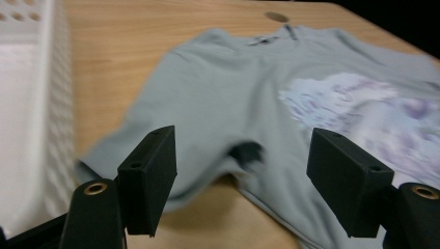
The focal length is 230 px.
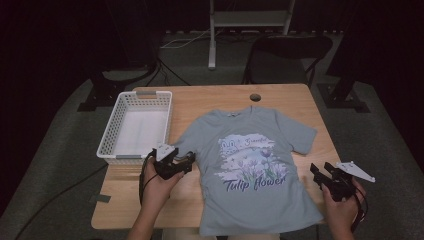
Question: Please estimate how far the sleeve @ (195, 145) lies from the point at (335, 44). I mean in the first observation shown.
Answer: 34.4 cm

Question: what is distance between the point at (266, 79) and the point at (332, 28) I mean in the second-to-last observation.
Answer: 24.5 cm

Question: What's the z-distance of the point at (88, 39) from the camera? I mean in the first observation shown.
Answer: 27.6 cm

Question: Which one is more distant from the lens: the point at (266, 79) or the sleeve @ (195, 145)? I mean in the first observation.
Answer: the point at (266, 79)

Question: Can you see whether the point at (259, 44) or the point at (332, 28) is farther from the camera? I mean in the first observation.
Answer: the point at (332, 28)

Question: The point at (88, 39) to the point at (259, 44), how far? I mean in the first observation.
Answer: 22.9 cm

